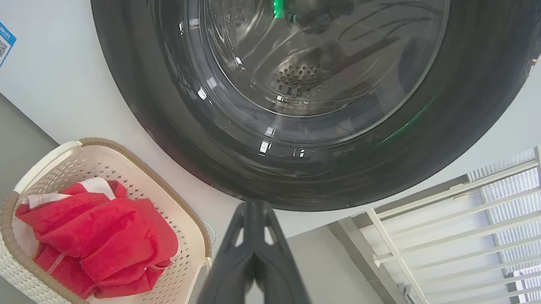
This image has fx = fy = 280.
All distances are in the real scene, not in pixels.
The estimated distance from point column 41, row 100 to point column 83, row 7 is 186 millimeters.
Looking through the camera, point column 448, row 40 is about 316 millimeters away.
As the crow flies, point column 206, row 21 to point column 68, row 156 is 268 millimeters.
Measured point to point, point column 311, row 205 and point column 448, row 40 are 269 millimeters apart.
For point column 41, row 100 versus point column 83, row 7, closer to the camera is point column 83, row 7.
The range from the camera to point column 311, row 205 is 427 millimeters.
